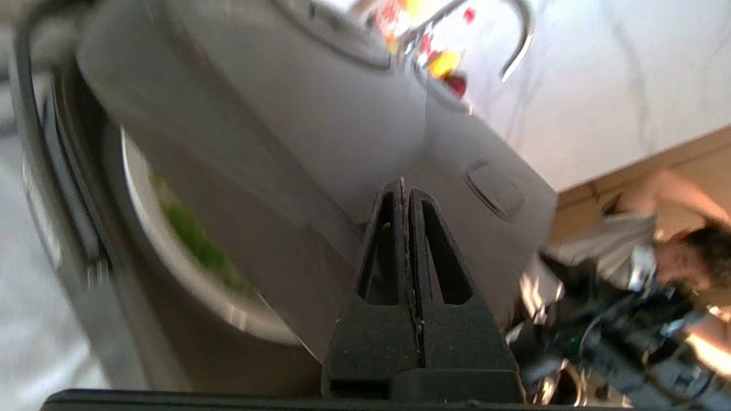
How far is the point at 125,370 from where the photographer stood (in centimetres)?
29.2

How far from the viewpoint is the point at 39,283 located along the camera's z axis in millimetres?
277

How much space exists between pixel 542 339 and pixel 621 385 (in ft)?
0.374

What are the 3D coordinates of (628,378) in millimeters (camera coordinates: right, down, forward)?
(367, 231, 516)

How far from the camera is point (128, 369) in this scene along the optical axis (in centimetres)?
29.3

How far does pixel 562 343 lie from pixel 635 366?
3.66 inches

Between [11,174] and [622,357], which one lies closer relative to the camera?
[11,174]

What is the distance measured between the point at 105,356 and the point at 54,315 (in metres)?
0.048

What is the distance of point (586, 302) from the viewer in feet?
1.659

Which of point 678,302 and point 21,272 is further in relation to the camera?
point 678,302

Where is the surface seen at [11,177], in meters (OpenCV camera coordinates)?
(-0.280, -0.028, 0.290)

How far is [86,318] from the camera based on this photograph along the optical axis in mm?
289

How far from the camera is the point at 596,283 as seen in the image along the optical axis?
0.504 metres

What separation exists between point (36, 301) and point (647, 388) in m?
0.697

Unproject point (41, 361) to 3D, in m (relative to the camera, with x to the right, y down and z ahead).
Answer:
(-0.230, 0.105, 0.262)

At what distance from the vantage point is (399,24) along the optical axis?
66.6 cm

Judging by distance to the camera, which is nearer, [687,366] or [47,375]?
[47,375]

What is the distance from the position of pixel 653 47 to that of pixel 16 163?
1.201 metres

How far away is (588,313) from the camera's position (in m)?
0.510

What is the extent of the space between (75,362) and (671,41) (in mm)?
1231

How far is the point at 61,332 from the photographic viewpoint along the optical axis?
0.903 feet
